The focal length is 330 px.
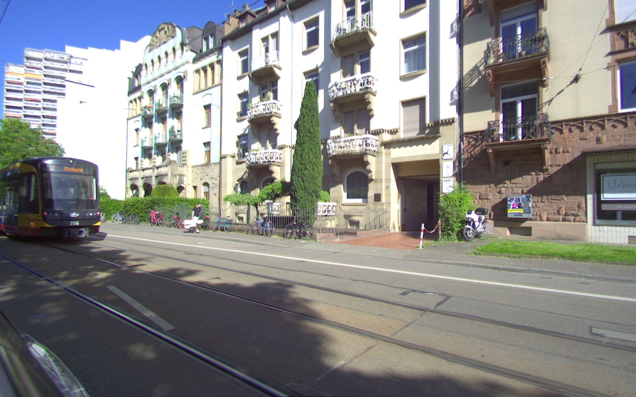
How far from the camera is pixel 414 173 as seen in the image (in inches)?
739

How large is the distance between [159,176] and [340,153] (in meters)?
19.9

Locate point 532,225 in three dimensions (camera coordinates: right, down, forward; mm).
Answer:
(9701, 1203, 14599)

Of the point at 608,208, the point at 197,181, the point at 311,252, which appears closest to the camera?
the point at 311,252

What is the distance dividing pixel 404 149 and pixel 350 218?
505 centimetres

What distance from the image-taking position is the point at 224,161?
28527mm

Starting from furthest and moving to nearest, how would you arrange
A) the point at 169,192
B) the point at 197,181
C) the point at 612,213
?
the point at 197,181 > the point at 169,192 > the point at 612,213

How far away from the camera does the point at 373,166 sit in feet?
62.9

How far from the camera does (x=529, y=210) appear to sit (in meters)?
14.4

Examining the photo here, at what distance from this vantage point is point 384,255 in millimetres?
10989

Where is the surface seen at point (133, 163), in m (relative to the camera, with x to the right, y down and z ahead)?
(-21.98, -4.01, 40.59)

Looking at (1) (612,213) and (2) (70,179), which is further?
(2) (70,179)

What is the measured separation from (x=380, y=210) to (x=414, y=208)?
3871 mm

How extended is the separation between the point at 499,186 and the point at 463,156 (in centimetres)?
215

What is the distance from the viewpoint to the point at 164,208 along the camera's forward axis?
24694 millimetres

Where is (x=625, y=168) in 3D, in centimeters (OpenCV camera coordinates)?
(1418, -127, 1499)

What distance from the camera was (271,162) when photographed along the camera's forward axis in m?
24.1

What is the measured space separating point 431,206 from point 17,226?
2336 centimetres

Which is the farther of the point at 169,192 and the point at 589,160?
the point at 169,192

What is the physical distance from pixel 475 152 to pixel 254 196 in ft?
43.0

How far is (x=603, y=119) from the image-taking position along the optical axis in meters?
13.2

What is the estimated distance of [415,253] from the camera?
11.2 m

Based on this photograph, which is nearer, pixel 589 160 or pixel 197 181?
pixel 589 160
